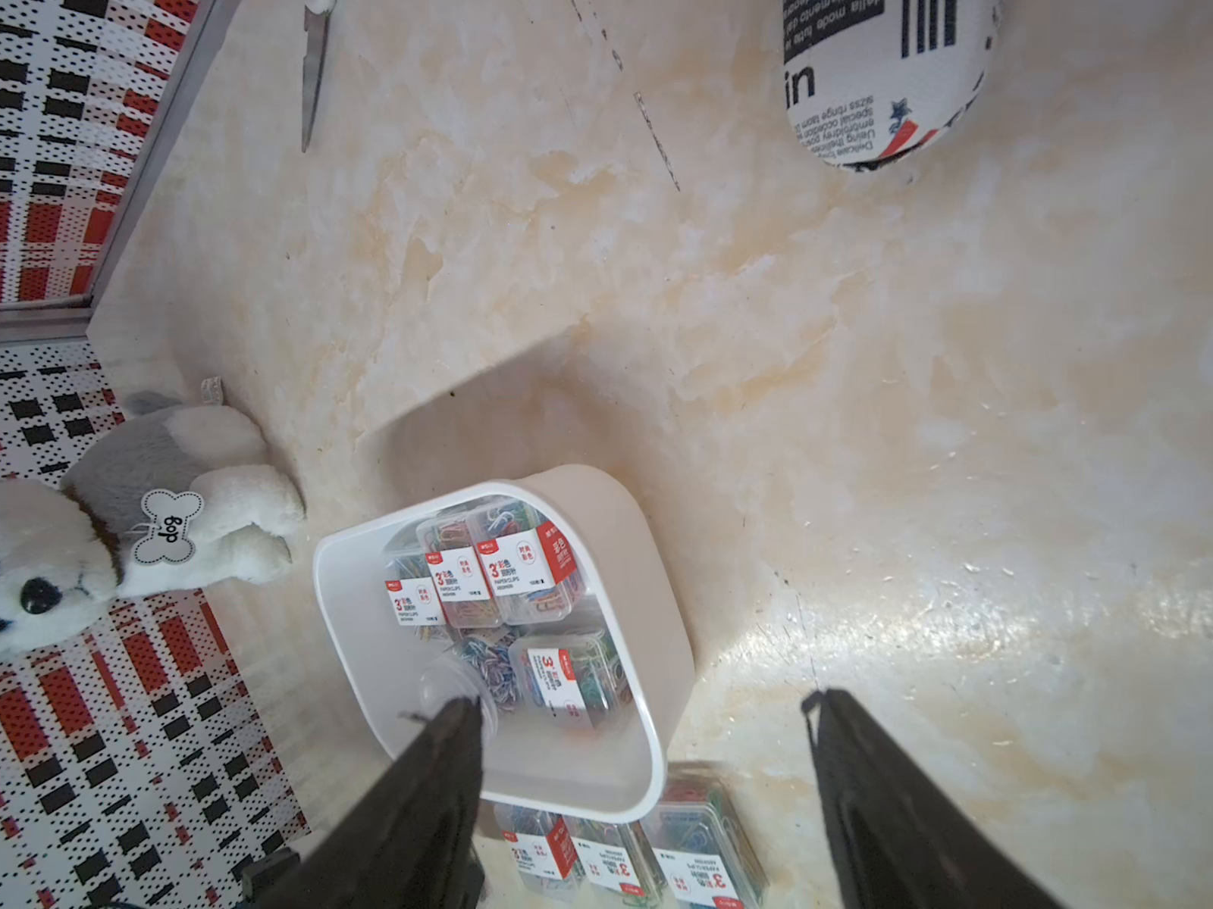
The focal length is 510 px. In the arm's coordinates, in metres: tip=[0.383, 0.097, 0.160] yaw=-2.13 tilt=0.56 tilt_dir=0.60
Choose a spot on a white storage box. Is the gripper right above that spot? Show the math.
White storage box: pixel (589, 774)
Spot straight below the gripper: (820, 495)
Offset right in the picture: about -0.097 m
Offset up in the picture: about -0.153 m
Picture right, in the arm's axes = (cos(yaw), sin(yaw)) = (cos(-2.13), sin(-2.13)) = (-0.531, -0.848)
Picture up, in the arm's axes = (-sin(yaw), cos(yaw)) = (0.848, -0.531)
Move = offset right * picture right + offset up * picture up = -0.097 * (-0.531, -0.848) + (-0.153) * (0.848, -0.531) = (-0.078, 0.163) m
Target = tip + move = (0.383, 0.097) + (-0.078, 0.163) = (0.305, 0.260) m
Length of the move = sqrt((-0.078)^2 + 0.163^2) = 0.181 m
Lined up (within 0.02 m)? 0.181 >= 0.02, so no
